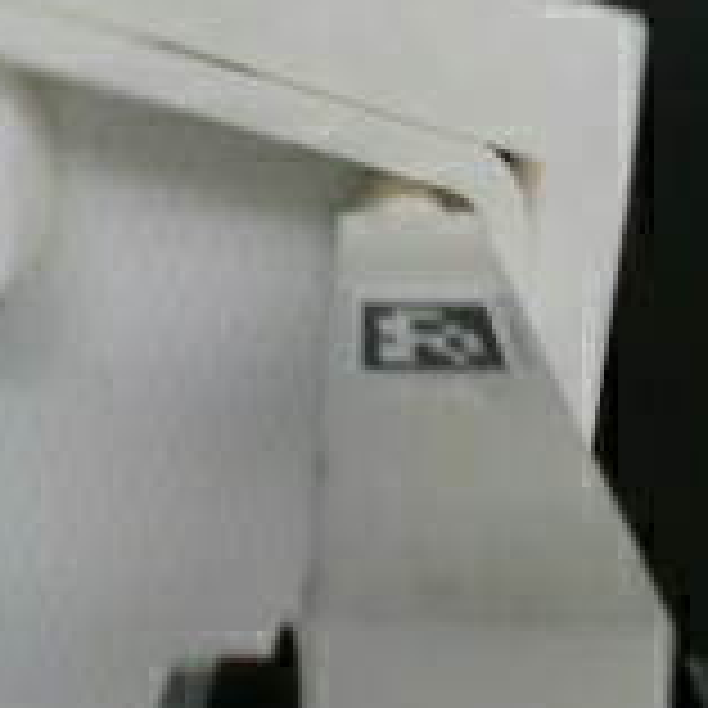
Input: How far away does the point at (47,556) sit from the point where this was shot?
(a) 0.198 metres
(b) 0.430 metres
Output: a
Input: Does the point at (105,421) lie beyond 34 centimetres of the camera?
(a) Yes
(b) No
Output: b
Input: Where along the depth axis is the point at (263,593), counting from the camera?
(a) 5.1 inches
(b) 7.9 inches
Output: b
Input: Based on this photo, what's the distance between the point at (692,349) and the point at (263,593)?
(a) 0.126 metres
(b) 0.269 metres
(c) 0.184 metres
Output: a
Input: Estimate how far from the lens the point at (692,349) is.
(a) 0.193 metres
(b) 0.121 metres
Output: a
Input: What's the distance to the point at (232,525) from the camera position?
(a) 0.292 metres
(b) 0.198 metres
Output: b
